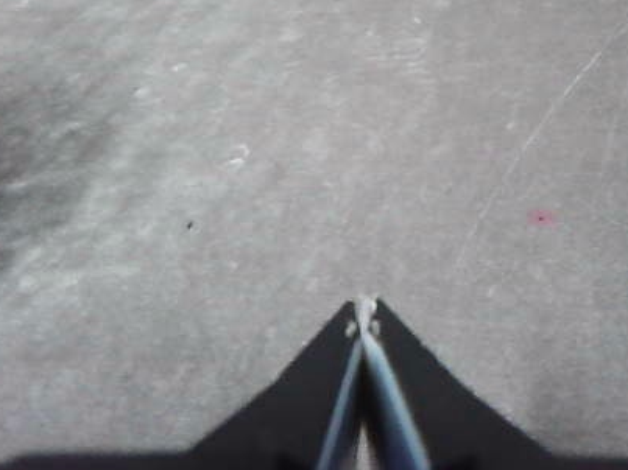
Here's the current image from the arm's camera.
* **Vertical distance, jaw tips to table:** 10 cm
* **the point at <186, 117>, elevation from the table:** 0 cm
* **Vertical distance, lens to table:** 20 cm
